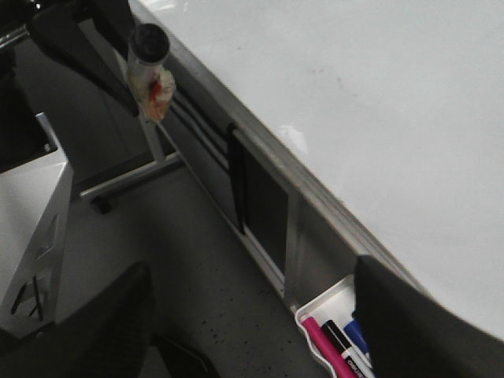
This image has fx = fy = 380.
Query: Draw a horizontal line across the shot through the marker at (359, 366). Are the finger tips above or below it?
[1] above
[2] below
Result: 1
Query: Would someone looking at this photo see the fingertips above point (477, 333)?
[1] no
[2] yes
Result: 2
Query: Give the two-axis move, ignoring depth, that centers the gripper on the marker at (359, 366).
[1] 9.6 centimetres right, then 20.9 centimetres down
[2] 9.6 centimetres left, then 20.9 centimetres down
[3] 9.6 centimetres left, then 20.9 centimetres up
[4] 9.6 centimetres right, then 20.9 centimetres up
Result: 1
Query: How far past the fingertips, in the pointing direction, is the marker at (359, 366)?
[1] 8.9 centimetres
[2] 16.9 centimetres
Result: 2
